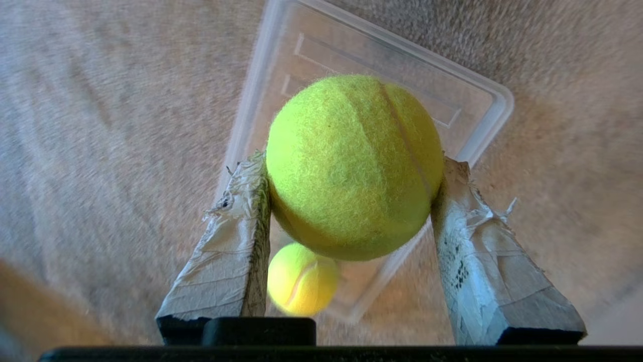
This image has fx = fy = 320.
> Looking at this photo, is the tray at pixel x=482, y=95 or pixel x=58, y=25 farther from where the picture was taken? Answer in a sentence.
It would be pixel x=58, y=25.
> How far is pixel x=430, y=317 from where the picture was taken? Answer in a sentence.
The depth is 31.0 centimeters.
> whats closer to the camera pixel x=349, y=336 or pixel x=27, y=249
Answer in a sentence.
Pixel x=349, y=336 sits closer.
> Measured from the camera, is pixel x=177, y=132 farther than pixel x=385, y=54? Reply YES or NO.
YES
